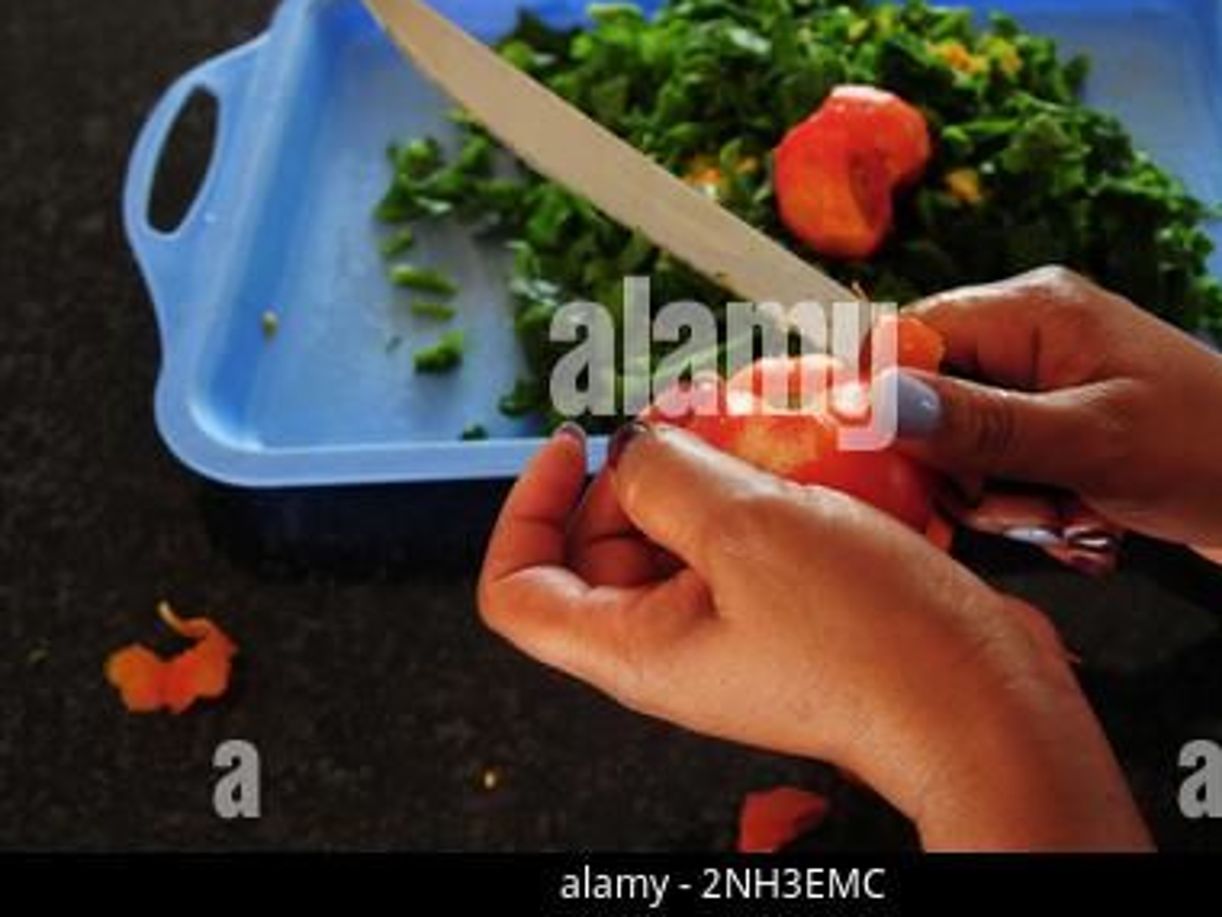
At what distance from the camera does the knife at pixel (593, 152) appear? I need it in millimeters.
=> It's 585 millimeters away.
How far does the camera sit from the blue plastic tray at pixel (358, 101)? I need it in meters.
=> About 0.801 meters from the camera.
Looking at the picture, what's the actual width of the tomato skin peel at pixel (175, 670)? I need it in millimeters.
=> roughly 31 millimeters
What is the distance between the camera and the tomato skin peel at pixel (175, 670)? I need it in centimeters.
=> It's roughly 61.9 centimeters from the lens.
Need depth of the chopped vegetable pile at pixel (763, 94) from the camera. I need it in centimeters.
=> Looks like 74.9 centimeters.
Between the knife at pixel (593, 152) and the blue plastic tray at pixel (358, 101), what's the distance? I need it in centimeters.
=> I get 24.3 centimeters.
